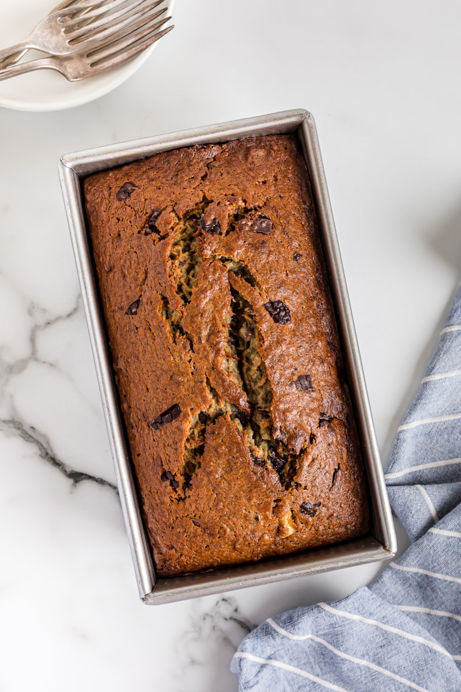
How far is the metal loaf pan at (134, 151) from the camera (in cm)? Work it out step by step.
Edges: (183, 131), (269, 584)
True size ≈ 24.3 cm
Size in the image = √((269 - 183)² + (584 - 131)²) = 461 px
Focal length ≈ 1480 px
Distance = focal length × true size / size in the image = 1480 × 24.3 / 461 = 78.0 cm
